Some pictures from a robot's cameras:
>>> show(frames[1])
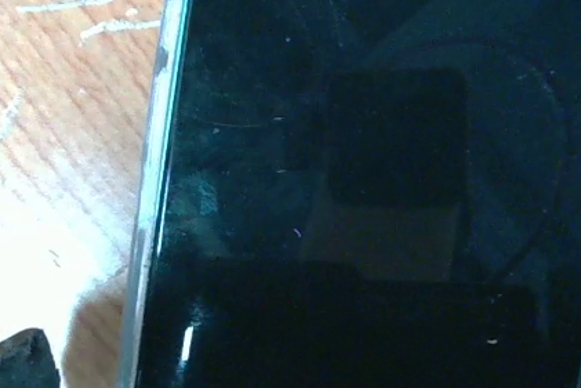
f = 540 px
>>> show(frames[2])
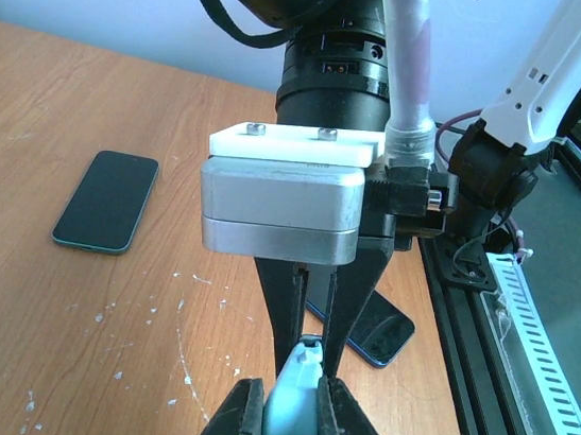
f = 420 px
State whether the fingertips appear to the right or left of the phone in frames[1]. left
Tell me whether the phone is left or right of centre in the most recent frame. left
